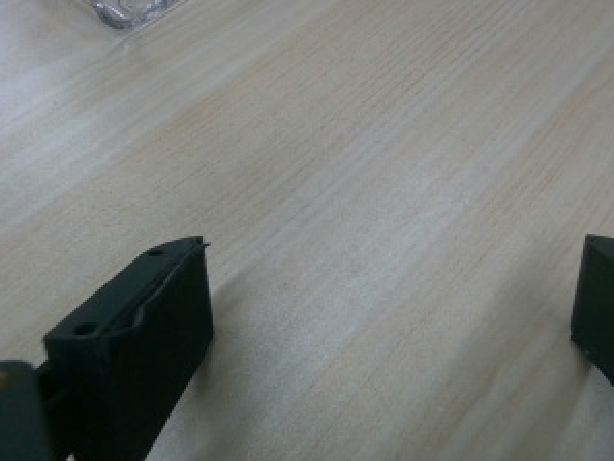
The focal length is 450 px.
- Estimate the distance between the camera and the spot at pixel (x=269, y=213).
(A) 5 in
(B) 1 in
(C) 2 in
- A
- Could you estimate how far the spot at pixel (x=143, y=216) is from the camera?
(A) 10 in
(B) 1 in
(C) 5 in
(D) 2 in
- C
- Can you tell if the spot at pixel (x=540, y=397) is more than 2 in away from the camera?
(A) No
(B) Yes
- B
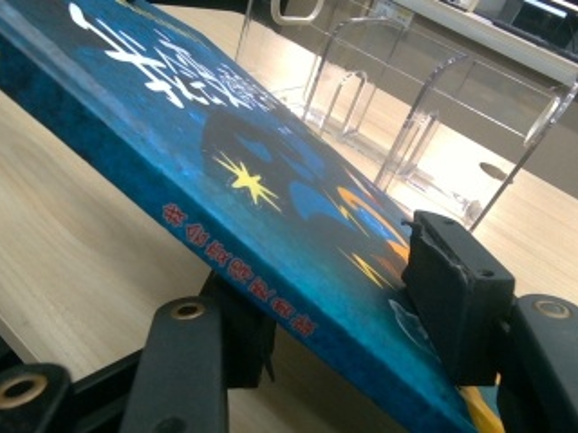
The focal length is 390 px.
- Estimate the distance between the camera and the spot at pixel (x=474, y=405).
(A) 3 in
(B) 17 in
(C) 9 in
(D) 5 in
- A
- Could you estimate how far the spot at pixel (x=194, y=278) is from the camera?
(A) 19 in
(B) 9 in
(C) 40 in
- B
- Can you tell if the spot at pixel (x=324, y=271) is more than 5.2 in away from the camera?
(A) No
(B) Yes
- A
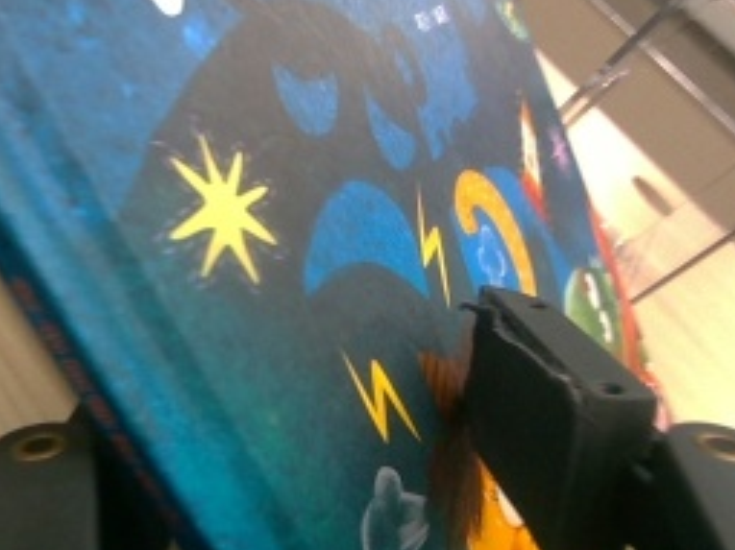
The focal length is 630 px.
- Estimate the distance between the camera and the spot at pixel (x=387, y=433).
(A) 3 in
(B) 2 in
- A
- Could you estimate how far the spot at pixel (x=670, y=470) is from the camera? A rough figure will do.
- 3 in.
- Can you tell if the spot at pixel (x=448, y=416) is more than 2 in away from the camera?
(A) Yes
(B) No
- A
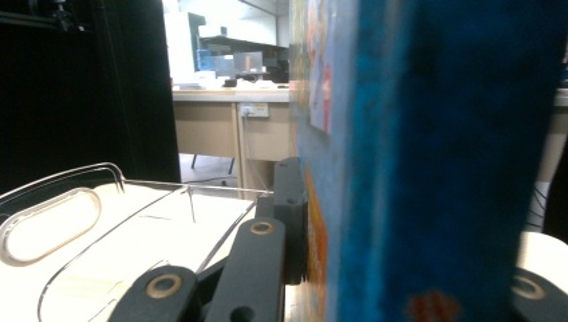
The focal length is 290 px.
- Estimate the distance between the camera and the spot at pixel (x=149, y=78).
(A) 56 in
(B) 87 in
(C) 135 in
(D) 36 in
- A
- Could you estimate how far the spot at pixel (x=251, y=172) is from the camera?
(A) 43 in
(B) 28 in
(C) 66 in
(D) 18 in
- C
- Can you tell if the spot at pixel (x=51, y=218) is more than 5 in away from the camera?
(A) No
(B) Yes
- B
